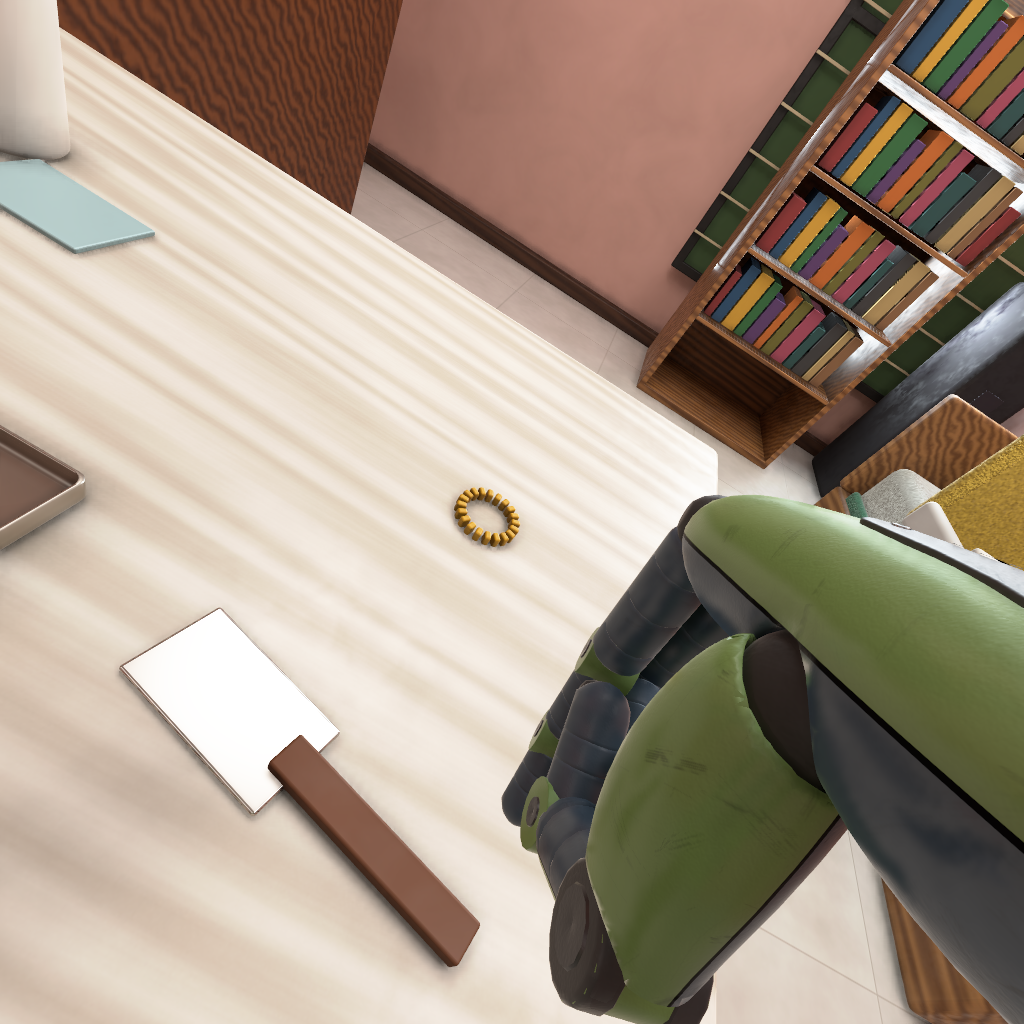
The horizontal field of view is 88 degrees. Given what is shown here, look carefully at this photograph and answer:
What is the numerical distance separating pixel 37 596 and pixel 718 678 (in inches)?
14.40

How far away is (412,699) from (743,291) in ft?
8.665

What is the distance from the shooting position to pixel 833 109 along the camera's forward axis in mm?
2173

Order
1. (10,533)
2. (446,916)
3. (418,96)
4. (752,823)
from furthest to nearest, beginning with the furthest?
(418,96) > (10,533) > (446,916) > (752,823)

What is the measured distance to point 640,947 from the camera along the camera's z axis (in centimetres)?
8.0

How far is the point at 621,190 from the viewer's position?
288.9 cm

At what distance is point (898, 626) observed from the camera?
2.37 inches

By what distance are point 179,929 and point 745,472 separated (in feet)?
9.445

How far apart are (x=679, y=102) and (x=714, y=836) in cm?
335.3

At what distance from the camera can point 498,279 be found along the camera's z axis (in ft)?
9.561

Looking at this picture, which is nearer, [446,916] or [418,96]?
[446,916]

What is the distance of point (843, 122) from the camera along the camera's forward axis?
6.504ft

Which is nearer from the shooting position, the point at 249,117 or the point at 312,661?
the point at 312,661

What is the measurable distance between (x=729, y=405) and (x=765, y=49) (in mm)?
1648

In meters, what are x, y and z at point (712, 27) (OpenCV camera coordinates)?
(0.912, -2.203, 2.417)

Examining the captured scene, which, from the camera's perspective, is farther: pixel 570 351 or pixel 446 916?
pixel 570 351

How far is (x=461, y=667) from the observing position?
0.384m

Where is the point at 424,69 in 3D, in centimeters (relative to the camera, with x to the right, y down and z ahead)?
(-46.7, -235.9, 283.4)

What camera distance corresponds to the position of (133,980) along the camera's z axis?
0.222 meters

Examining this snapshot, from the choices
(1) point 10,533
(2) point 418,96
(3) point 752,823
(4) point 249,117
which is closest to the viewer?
(3) point 752,823

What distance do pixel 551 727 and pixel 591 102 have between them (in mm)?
3353

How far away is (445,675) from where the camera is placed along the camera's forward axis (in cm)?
37.4

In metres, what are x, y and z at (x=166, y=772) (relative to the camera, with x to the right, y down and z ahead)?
(-0.176, 0.133, 0.271)
